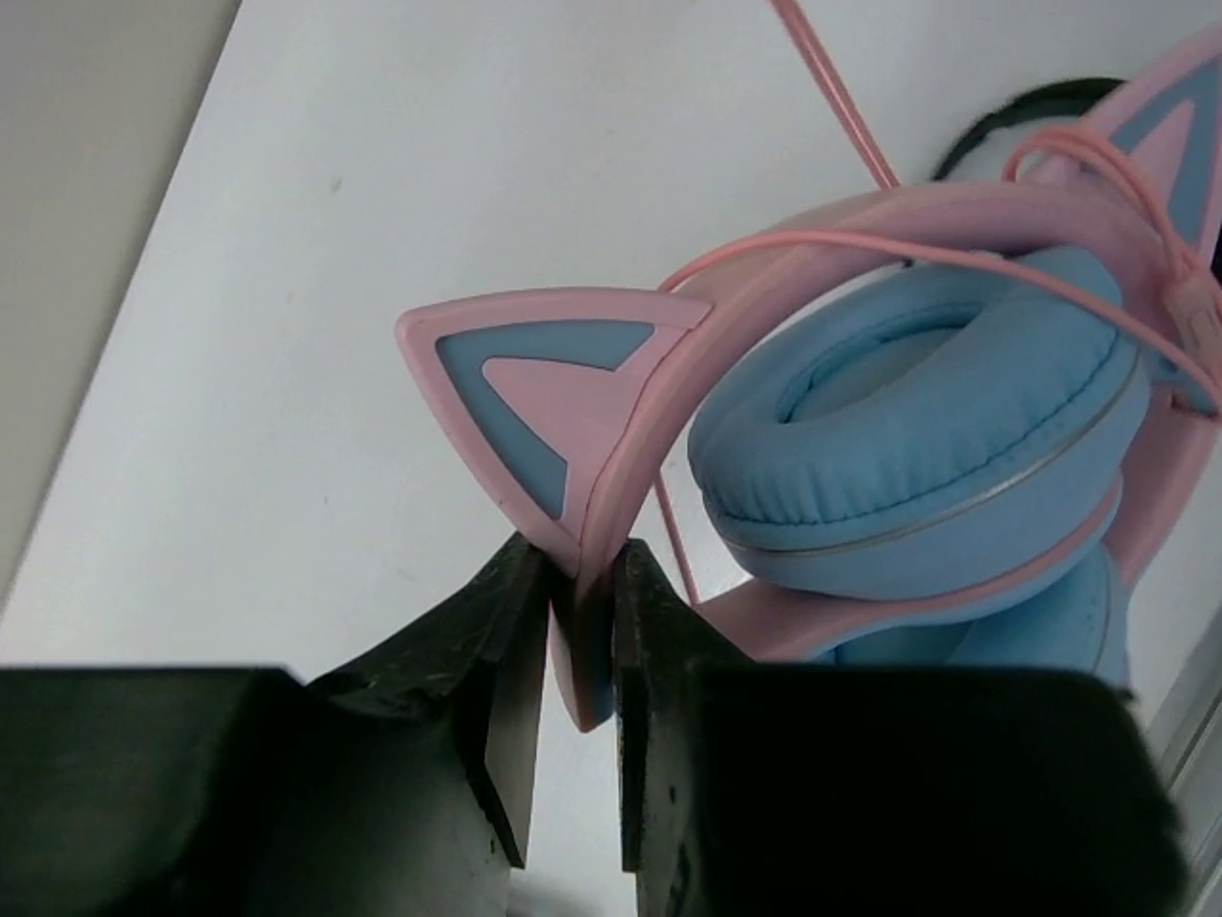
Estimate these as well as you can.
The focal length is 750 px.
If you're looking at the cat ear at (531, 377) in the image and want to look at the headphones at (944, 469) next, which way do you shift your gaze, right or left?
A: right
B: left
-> A: right
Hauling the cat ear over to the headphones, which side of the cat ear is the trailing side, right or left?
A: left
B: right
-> A: left
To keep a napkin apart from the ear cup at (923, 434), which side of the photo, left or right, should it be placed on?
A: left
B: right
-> A: left
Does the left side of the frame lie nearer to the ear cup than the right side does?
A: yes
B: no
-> B: no
